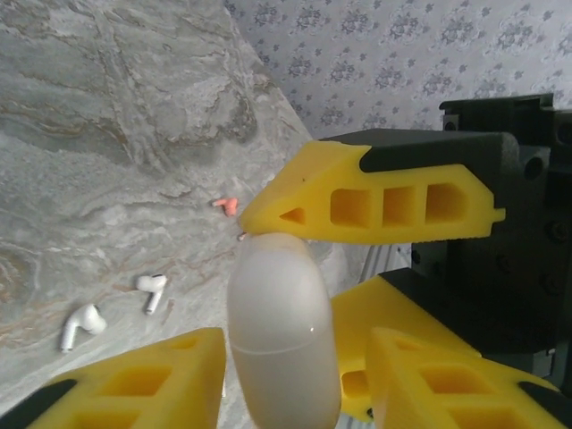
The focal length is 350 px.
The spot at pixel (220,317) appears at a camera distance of 33.3 centimeters.
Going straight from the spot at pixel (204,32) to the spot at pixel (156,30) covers 10.6 centimeters.
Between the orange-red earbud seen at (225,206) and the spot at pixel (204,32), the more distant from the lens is the spot at pixel (204,32).
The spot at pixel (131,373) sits 6.9 centimeters from the camera.
